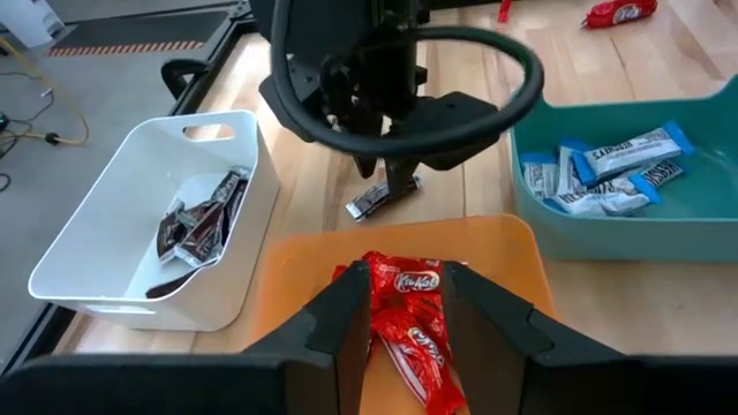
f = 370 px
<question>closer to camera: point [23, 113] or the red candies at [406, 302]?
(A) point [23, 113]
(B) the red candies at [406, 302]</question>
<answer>(B) the red candies at [406, 302]</answer>
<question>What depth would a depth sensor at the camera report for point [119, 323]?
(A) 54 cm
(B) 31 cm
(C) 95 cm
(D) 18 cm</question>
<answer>(B) 31 cm</answer>
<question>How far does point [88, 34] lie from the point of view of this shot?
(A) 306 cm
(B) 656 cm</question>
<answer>(A) 306 cm</answer>
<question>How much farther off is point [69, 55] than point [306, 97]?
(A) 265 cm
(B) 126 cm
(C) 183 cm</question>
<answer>(A) 265 cm</answer>
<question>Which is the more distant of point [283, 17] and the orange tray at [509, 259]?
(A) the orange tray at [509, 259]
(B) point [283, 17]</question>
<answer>(A) the orange tray at [509, 259]</answer>
